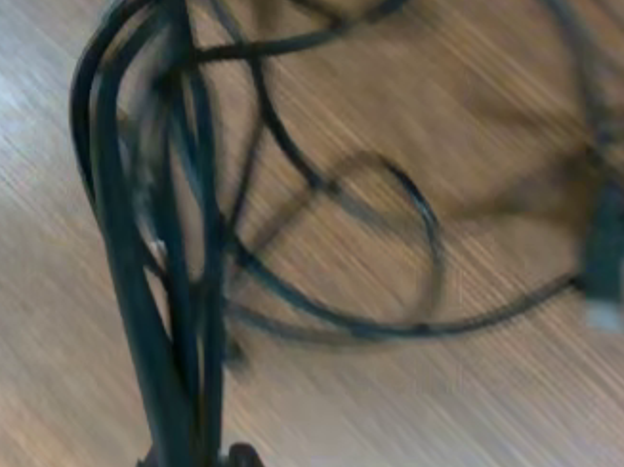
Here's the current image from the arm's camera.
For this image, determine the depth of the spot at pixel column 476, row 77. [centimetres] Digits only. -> 21.3
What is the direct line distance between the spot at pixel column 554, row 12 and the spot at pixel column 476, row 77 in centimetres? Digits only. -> 3.0
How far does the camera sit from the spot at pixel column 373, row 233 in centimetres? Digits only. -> 22.0
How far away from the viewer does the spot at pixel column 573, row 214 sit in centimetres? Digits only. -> 21.1
